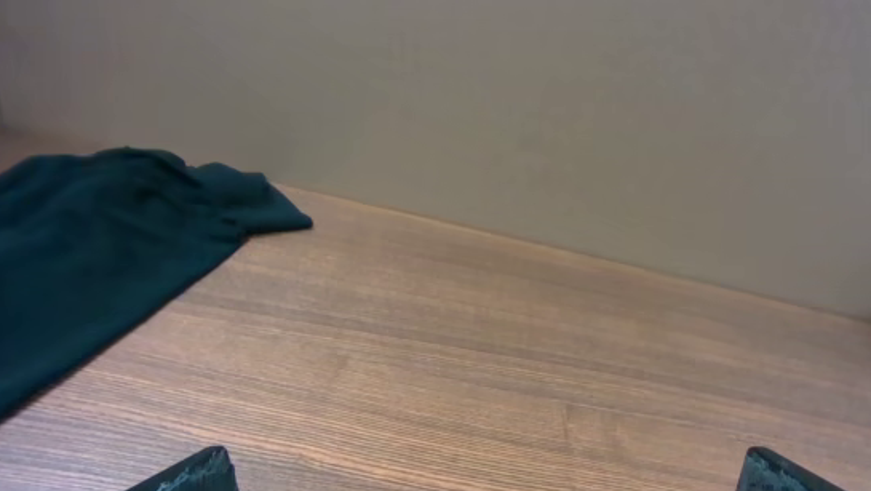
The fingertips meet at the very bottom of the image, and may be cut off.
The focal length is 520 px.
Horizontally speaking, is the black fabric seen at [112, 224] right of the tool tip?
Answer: No.
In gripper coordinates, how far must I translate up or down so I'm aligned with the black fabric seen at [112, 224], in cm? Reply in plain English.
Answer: The TCP, moving up or down in the end effector's frame to center on the black fabric seen at [112, 224], needs to go 6.1 cm down.
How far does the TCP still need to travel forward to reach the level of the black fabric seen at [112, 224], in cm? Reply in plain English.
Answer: The fingertips would come level with the black fabric seen at [112, 224] after a forward move of 31.6 cm.
